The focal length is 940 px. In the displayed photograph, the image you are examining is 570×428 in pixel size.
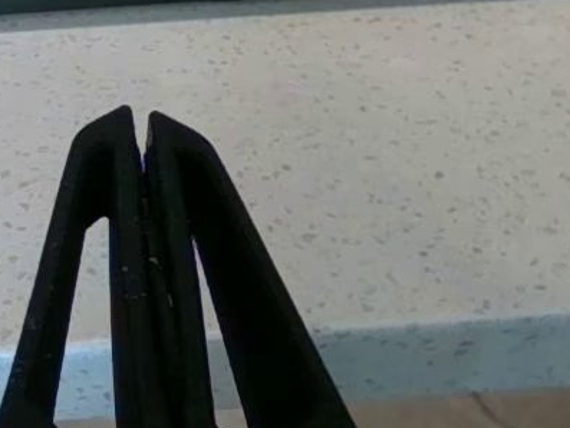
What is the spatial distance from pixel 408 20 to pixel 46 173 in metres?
0.173

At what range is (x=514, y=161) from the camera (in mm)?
359

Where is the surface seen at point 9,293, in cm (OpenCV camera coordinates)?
(-8.9, 2.6, 29.6)

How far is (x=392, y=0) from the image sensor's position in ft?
1.410

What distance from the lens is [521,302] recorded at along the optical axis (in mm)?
312

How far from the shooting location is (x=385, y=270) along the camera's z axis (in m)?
0.317

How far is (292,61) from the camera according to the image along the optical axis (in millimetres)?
395

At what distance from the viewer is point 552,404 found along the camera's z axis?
4.492 ft

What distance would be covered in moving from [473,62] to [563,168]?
0.213 feet

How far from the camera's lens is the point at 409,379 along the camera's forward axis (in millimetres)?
315

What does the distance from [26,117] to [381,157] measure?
0.135 m

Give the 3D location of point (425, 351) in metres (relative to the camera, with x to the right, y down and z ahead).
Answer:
(0.041, 0.042, 0.308)

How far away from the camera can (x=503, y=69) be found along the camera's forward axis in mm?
397

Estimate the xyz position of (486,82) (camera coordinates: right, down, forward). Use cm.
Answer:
(7.4, -5.1, 39.0)

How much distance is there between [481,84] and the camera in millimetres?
390

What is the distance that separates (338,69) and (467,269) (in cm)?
11.0
